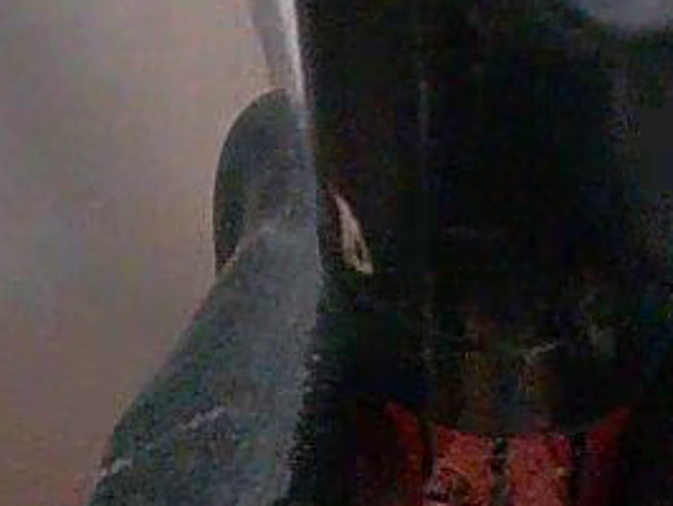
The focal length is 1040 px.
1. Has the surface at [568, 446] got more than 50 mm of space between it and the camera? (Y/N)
Y.
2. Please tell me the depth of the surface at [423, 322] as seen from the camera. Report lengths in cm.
6.2 cm.
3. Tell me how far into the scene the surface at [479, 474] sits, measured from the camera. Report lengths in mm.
70 mm.
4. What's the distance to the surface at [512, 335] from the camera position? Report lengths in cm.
6.1 cm.
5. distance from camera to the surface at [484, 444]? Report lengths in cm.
6.8 cm.
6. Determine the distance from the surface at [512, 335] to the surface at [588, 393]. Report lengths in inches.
0.3 in.
